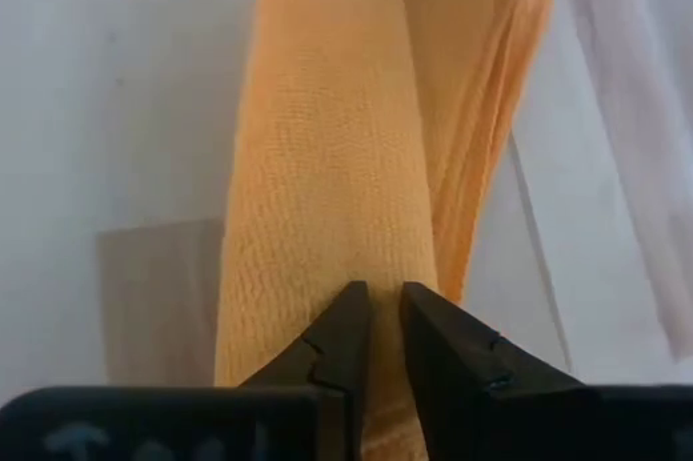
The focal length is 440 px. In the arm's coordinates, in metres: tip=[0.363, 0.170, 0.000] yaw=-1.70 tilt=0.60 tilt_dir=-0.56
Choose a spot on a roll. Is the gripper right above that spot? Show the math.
Roll: at (375, 268)
Spot straight below the gripper: (384, 297)
Offset right in the image ~ -0.004 m
Offset up in the image ~ 0.008 m
Image right, in the arm's axes = (cos(yaw), sin(yaw)) = (cos(-1.70), sin(-1.70)) = (-0.129, -0.992)
Image up, in the arm's axes = (-sin(yaw), cos(yaw)) = (0.992, -0.129)
Move = offset right * image right + offset up * image up = -0.004 * (-0.129, -0.992) + 0.008 * (0.992, -0.129) = (0.008, 0.003) m
Goal = tip + move = (0.363, 0.170) + (0.008, 0.003) = (0.371, 0.173) m
Length of the move = sqrt(0.008**2 + 0.003**2) = 0.009 m
Lined up (within 0.02 m)? 0.009 < 0.02, so yes
